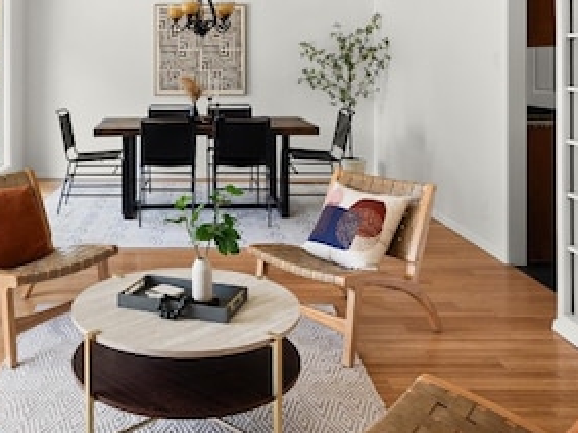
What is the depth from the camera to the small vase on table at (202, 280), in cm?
269.3
